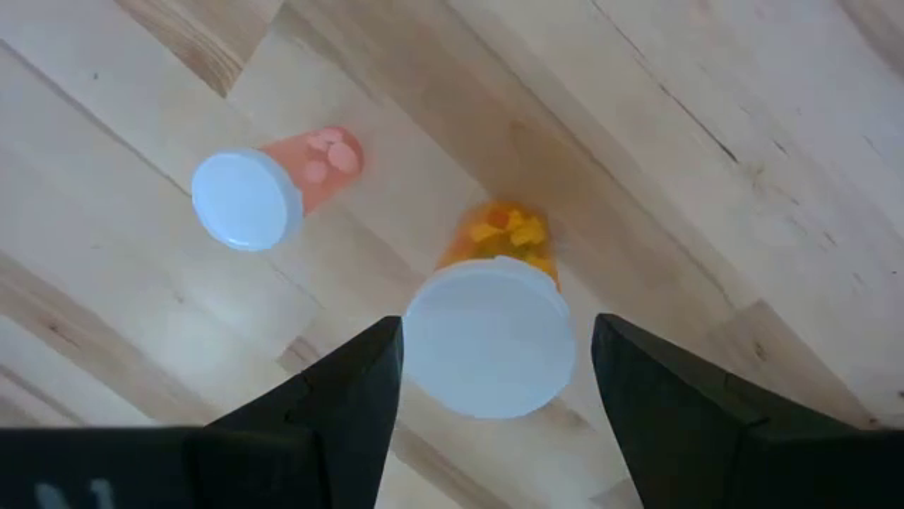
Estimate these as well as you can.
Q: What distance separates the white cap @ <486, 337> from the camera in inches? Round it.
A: roughly 4in
